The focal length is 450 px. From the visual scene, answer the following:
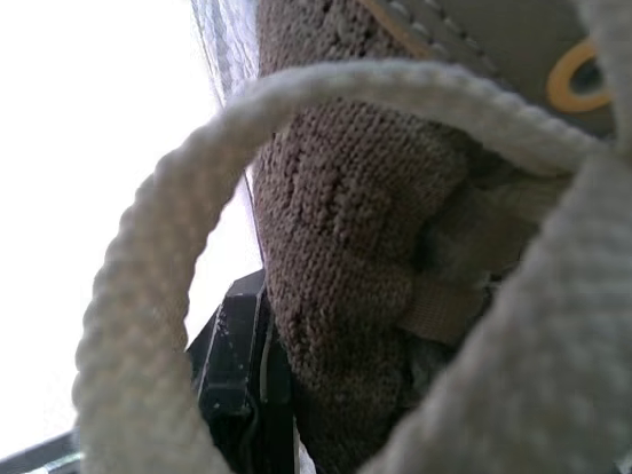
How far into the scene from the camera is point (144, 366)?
6.3 cm

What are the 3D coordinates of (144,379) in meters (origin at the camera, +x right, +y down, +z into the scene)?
(-0.024, 0.020, 0.062)

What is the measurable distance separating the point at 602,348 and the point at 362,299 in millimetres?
30

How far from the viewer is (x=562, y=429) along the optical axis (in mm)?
55

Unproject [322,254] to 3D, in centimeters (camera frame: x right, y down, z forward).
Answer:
(0.1, 0.2, 6.2)

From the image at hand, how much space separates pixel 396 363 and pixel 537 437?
0.75 inches

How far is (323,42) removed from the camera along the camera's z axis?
6.7 cm

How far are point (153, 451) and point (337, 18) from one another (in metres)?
0.065

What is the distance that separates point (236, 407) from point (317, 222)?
0.029 m

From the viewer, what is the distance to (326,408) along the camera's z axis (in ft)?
0.215

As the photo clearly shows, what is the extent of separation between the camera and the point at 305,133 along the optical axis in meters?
0.062

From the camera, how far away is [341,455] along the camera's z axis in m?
0.067

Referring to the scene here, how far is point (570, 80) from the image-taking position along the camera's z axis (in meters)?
0.065

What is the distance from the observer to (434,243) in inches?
2.47

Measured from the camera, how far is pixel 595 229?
0.060m

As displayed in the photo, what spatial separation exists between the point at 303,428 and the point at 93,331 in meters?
0.034

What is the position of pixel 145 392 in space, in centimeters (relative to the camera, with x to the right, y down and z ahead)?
(-2.4, 2.1, 6.2)
